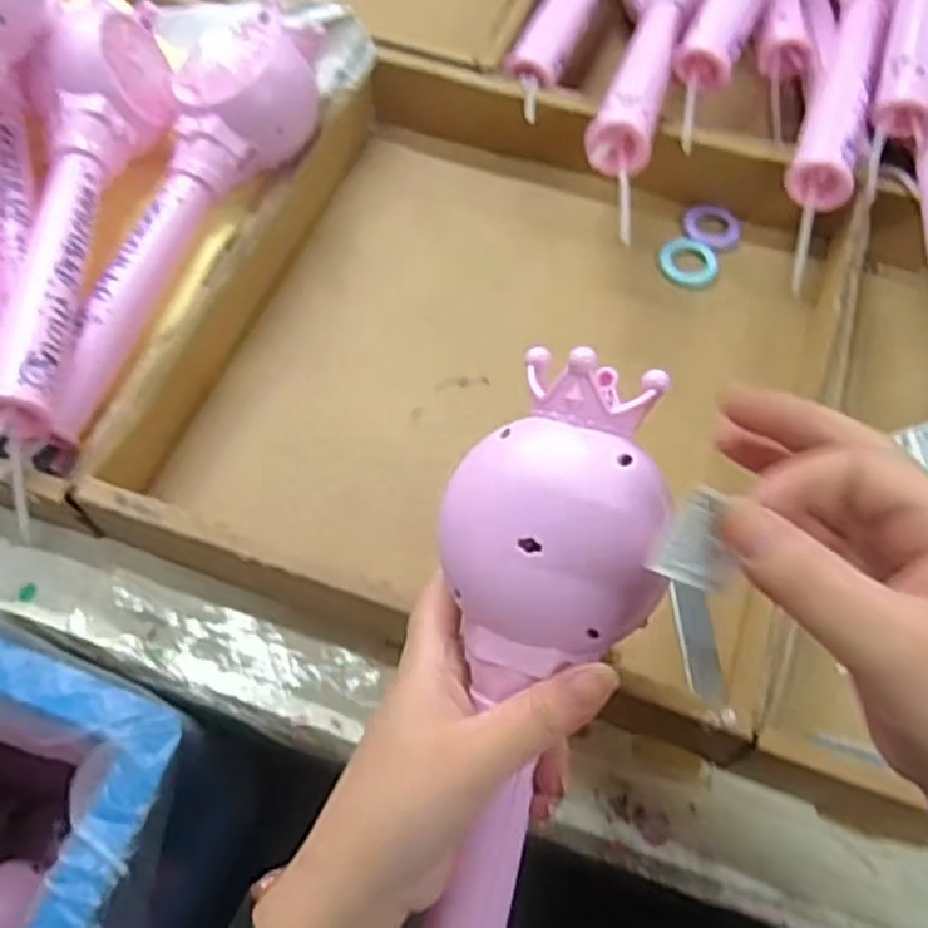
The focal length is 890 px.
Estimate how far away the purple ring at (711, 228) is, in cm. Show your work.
Edges: (682, 228), (740, 228)
Real size ≈ 4.0 cm
Size in the image = 740 − 682 = 58 px
Distance from the camera = focal length × real size / size in the image = 890 × 4.0 / 58 = 61.4 cm
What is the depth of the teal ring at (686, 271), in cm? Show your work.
Edges: (657, 263), (719, 263)
Real size ≈ 4.1 cm
Size in the image = 719 − 657 = 62 px
Distance from the camera = focal length × real size / size in the image = 890 × 4.1 / 62 = 58.9 cm
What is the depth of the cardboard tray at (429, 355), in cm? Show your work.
Edges: (79, 478), (769, 723)
Real size ≈ 43.0 cm
Size in the image = √((769 − 79)² + (723 − 478)²) = 732 px
Distance from the camera = focal length × real size / size in the image = 890 × 43.0 / 732 = 52.3 cm
